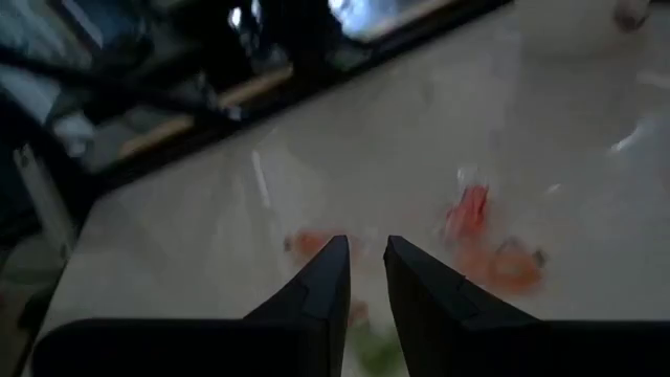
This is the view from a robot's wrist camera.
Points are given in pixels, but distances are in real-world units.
1. need distance the point at <117, 63> to the point at <501, 132>
858 mm.
2. need distance the point at <163, 65> to the point at <185, 104>
358 mm.
3. need distance the point at <331, 43> to the point at <365, 124>
152 mm.
4. Check which of the point at <501, 132> and the point at <107, 252> is farther from the camera.
The point at <107, 252>.
5. Along the viewing direction, how far away is the point at <163, 65>?
717 mm.
